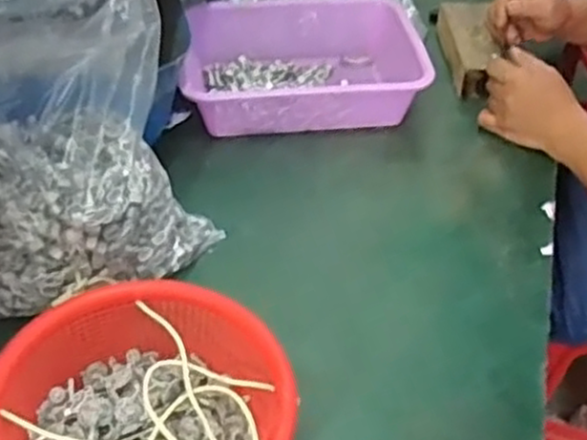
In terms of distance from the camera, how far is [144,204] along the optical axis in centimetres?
66.1

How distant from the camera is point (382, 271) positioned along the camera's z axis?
0.75 meters

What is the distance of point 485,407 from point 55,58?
46.8 cm

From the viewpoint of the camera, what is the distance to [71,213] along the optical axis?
2.011 ft

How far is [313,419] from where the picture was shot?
23.75 inches

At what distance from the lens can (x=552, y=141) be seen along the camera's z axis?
86.5 cm

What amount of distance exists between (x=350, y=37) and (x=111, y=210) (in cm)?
53.8

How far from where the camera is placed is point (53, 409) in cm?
59.0

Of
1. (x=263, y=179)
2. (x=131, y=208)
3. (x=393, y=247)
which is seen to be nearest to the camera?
(x=131, y=208)

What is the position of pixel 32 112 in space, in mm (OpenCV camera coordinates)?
(-215, -88, 615)

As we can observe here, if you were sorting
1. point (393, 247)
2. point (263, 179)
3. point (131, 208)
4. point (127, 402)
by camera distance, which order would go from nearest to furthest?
point (127, 402), point (131, 208), point (393, 247), point (263, 179)

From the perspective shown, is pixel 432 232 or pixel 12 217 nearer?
pixel 12 217

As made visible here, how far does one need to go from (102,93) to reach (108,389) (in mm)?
256

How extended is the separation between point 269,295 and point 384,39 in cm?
48.5

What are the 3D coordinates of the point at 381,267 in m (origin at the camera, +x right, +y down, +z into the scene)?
(0.091, 0.050, 0.754)

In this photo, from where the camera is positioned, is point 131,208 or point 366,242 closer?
point 131,208

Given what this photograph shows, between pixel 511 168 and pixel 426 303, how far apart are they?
239 millimetres

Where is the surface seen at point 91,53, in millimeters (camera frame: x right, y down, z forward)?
(-172, -141, 638)

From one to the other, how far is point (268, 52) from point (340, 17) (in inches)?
4.33

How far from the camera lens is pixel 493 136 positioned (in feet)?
2.98

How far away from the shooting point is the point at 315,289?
2.400 feet

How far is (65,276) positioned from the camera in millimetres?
636

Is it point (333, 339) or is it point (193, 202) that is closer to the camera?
point (333, 339)
